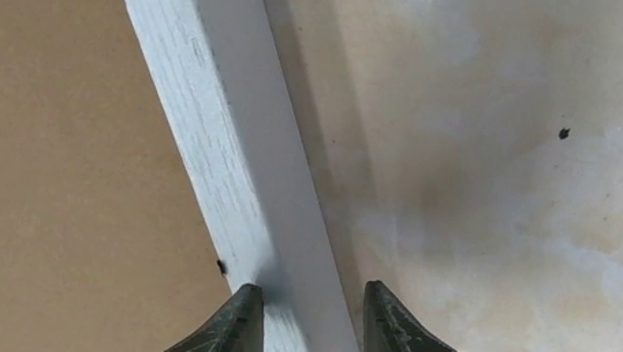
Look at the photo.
[INFO] nearest pick (point (372,347), point (68,221)): Point (372,347).
[INFO] depth at point (288,171): 14 centimetres.
[INFO] point (68,307) observed depth: 20 centimetres.
[INFO] point (569,235) distance to camera: 13 centimetres.
[INFO] measured depth of point (417,11): 13 centimetres.
[INFO] measured distance point (68,221) to point (569,235): 14 centimetres.
[INFO] distance from point (288,171) to point (47,239): 10 centimetres.
